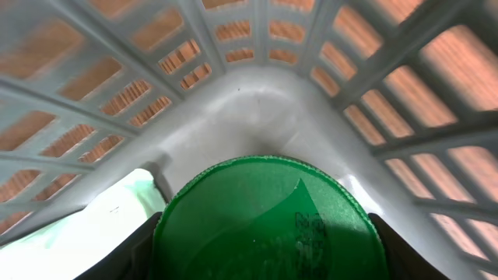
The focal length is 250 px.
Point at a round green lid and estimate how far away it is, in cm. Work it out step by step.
Location: (263, 221)
Endpoints: (161, 218), (367, 218)
Apparent span = 367 - 161 = 206 px
Physical span ≈ 5.8 cm
Depth = focal length · physical span / apparent span = 250 · 5.8 / 206 = 7.0 cm
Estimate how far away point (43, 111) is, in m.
0.10
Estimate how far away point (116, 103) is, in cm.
12.6
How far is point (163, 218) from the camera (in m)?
0.07
